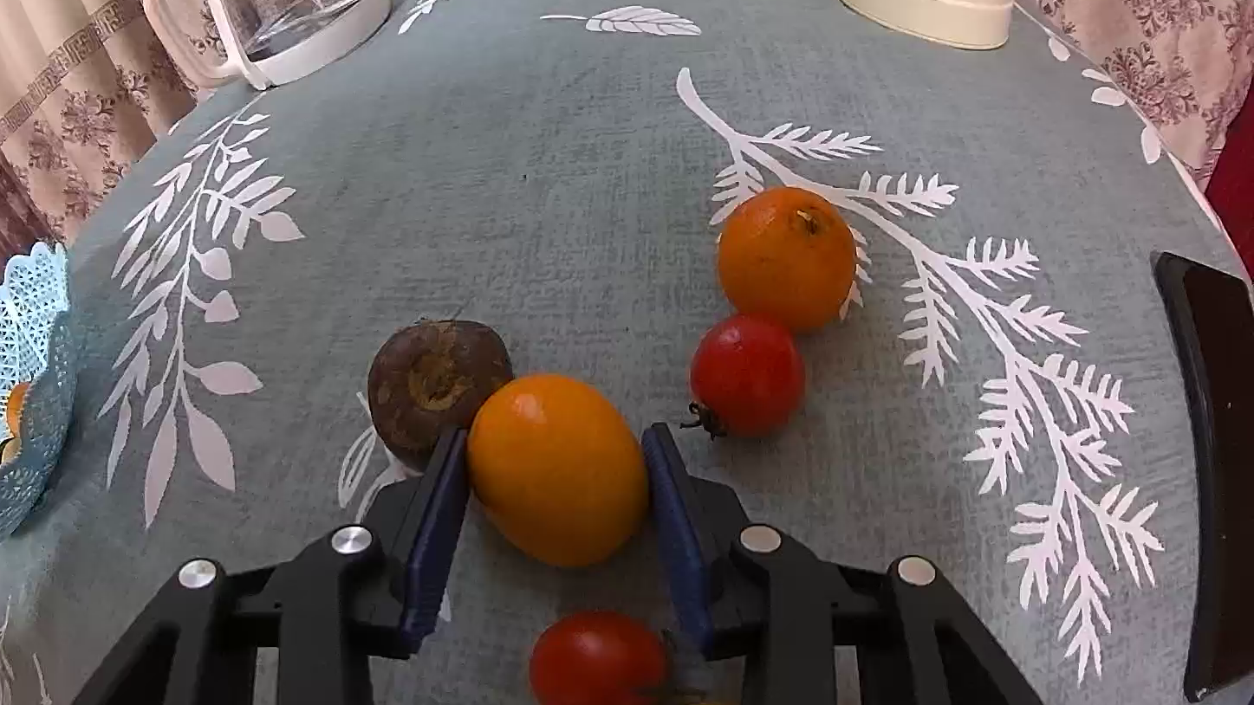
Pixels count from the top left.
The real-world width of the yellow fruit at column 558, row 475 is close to 1.7in.
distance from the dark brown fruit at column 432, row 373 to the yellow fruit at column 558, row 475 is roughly 1.9in
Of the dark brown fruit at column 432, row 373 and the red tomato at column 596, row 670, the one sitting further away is the dark brown fruit.
